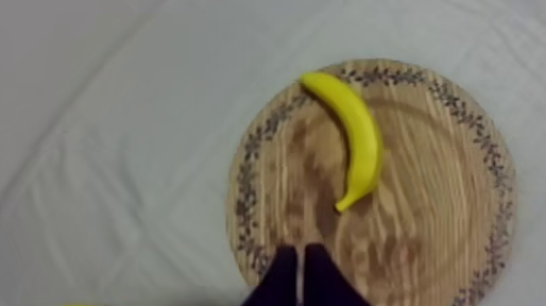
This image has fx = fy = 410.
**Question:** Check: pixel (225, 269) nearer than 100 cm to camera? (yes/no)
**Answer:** yes

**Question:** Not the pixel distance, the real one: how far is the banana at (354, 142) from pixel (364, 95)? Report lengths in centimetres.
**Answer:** 6.6 cm

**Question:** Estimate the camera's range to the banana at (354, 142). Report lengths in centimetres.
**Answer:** 44.0 cm

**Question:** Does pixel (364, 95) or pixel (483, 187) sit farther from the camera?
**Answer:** pixel (364, 95)

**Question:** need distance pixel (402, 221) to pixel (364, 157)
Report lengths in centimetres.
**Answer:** 8.0 cm

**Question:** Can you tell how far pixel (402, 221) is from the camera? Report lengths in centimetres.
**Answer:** 42.1 cm

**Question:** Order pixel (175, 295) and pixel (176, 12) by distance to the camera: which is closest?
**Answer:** pixel (175, 295)

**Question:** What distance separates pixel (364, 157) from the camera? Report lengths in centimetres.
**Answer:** 43.2 cm

